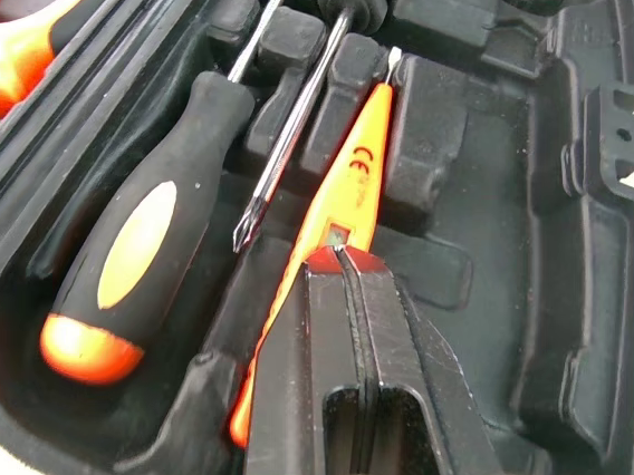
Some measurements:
How far away does pixel x=499, y=83 sit from the point where this was shot? Tell me briefly.
Answer:
About 6.2 inches from the camera.
What is the Euclidean distance between the thin orange screwdriver at x=337, y=209 and pixel x=154, y=469? Tell me briefly.
Answer:
Somewhere around 2.7 inches.
Which of pixel x=299, y=160 and pixel x=157, y=318 is the camera farther from? Tell me briefly.
Answer:
Probably pixel x=299, y=160.
How far does the thin orange screwdriver at x=337, y=209 lie from the point of view of this shot? Tell me briefly.
Answer:
4.3 inches.
So how far away from us is pixel x=68, y=190 in this picture? Tell me briefly.
Answer:
Approximately 3.8 inches.
Range to pixel x=615, y=177? Answer in a sentence.
Answer:
It's roughly 4.7 inches from the lens.
Please tell me the depth of pixel x=255, y=307 as seen from the camera. Answer in a sentence.
Answer:
Its depth is about 4.0 inches.
